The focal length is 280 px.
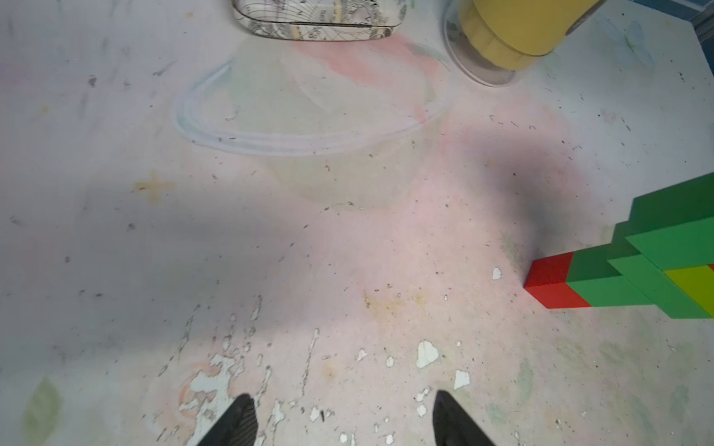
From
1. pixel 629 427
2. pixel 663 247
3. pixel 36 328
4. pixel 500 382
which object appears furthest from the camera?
pixel 629 427

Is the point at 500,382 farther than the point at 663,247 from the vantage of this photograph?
Yes

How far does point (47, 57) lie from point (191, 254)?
16.4 centimetres

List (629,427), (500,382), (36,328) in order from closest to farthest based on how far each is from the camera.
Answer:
(36,328), (500,382), (629,427)

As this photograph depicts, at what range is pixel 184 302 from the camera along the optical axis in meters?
0.17

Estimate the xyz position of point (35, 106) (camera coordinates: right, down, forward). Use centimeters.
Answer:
(-21.4, -7.3, 17.9)

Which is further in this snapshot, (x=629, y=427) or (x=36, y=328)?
(x=629, y=427)

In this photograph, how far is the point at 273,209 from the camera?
21.1 cm

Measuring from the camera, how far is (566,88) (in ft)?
1.23

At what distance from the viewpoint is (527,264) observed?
0.909 feet

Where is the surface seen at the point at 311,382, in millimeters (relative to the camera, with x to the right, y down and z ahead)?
(-32, 103, 187)

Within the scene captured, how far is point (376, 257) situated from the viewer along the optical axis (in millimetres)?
228

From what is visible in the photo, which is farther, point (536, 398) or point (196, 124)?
point (536, 398)

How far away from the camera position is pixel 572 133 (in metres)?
0.35

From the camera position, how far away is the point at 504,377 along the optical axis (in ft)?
0.77

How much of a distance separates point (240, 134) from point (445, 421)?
8.57 inches

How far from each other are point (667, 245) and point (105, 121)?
14.23 inches

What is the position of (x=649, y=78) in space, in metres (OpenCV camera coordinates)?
(0.435, -0.201, 0.451)

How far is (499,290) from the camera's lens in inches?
10.17

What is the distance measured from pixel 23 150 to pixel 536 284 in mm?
396

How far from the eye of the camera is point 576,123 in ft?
1.19

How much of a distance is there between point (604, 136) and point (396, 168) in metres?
0.31

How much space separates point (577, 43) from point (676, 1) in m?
0.29
